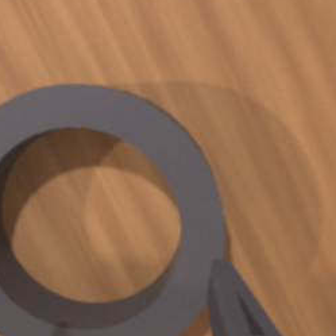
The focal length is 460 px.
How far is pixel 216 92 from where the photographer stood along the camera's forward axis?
17.8cm

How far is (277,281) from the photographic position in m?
0.188

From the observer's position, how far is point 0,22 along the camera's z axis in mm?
177

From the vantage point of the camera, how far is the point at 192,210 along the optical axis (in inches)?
6.32

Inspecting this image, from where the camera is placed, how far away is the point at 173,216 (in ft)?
0.610
